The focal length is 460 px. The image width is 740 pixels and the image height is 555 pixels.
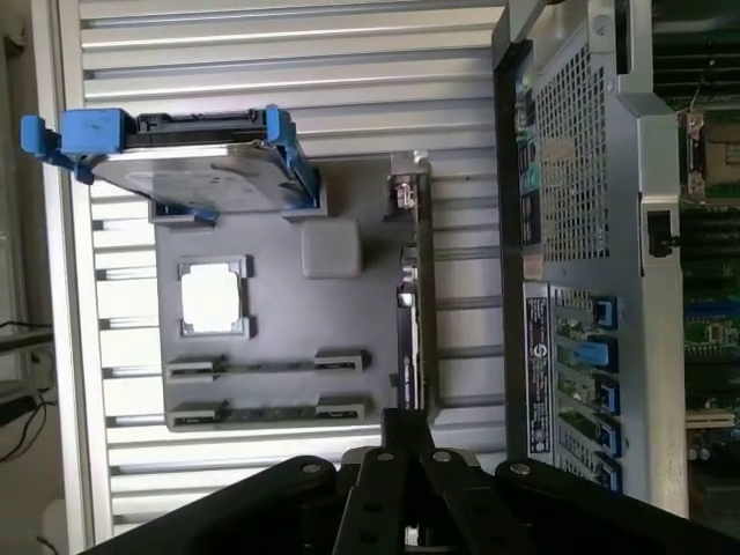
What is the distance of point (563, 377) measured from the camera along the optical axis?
32.4cm

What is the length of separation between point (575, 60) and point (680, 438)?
7.64 inches

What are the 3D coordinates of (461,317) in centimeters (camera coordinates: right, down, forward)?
(7.4, 2.8, 36.4)

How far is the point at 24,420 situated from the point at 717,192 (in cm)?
163.6

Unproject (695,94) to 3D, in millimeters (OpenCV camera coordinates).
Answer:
(246, -142, 339)

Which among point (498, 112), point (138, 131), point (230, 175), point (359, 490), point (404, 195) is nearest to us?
point (359, 490)

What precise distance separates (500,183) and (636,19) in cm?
14.7

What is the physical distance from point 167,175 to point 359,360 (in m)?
0.178

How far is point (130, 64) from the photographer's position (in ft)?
1.191

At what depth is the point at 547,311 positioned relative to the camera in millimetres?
344

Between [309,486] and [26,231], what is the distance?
1.421 m

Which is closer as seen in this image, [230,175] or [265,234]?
[230,175]

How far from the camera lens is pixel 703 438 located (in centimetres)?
34.0

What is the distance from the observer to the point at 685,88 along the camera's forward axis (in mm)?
338

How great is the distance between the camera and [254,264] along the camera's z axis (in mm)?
353

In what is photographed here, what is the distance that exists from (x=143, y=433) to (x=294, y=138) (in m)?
0.288

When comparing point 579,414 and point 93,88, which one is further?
point 93,88

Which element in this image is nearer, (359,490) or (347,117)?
(359,490)

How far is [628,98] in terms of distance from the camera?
20.1 cm

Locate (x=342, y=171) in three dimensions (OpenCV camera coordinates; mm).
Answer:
(-20, -86, 354)

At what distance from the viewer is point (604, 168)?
219mm

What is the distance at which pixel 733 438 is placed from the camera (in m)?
0.337

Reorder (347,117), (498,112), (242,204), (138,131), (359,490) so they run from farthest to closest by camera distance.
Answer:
(347,117) > (498,112) > (242,204) > (138,131) > (359,490)
